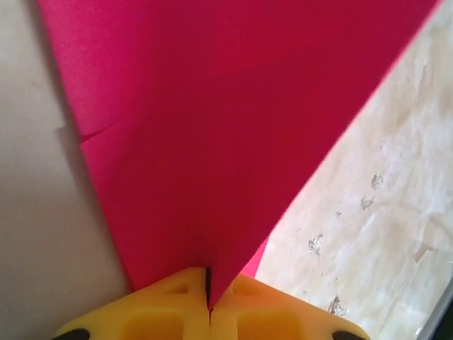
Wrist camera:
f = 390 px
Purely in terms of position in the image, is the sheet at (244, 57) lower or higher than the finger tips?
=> higher
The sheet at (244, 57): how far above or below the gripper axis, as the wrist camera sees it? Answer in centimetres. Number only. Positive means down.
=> -5.2
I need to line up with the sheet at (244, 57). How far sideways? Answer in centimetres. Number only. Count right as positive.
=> +0.7
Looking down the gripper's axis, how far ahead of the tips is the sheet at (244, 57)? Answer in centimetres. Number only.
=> 2.1
